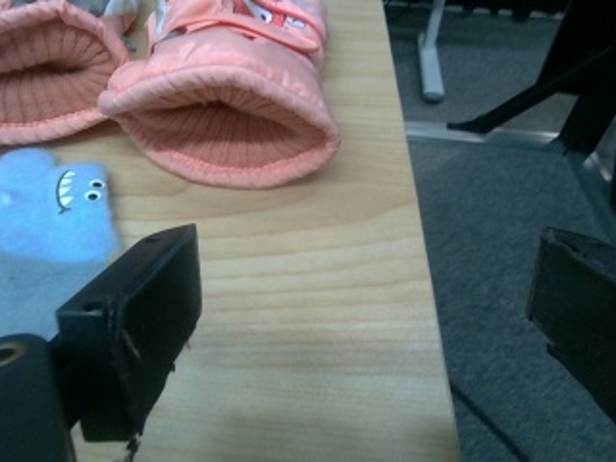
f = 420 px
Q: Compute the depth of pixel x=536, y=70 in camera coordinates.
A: approx. 63.5 in
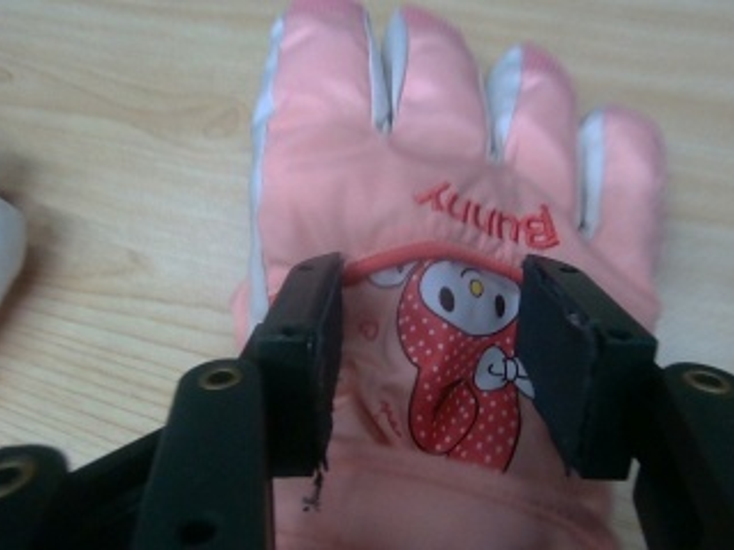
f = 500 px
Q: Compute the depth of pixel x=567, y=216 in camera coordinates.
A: approx. 4.5 in
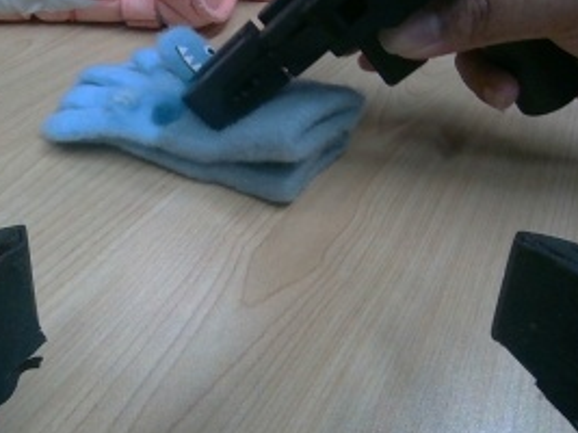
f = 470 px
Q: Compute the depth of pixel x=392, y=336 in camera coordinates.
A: approx. 5.9 in
